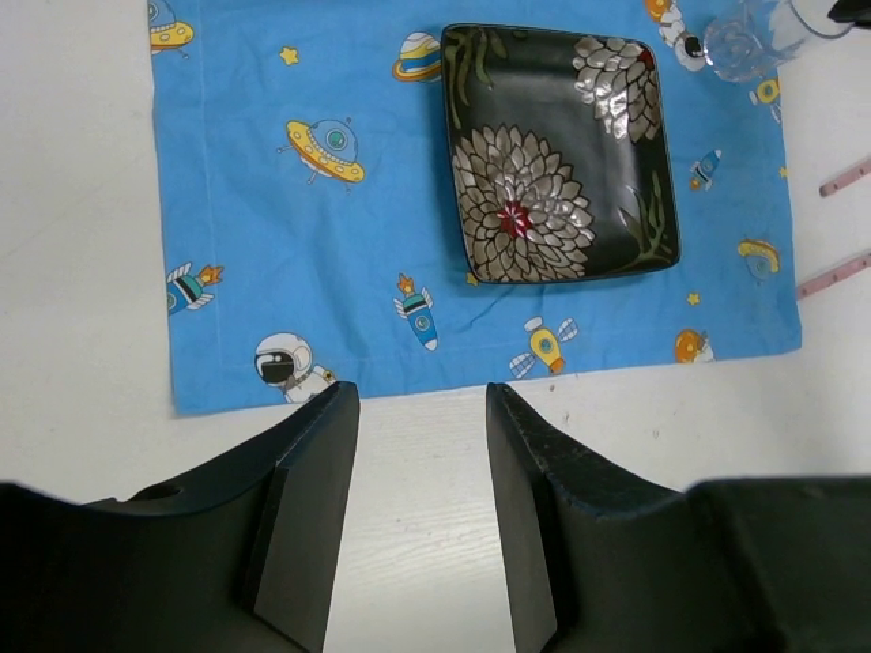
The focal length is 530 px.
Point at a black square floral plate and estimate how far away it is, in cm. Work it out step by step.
Position in the image: (558, 132)
Edge pixels: (544, 30), (575, 279)
Apparent size = √((575 - 544)² + (279 - 30)²) = 251 px
Actual size ≈ 19.2 cm
Distance from the camera = focal length · actual size / apparent size = 530 · 19.2 / 251 = 40.5 cm
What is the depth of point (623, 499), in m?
0.068
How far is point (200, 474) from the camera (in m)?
0.084
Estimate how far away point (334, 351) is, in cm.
35.5
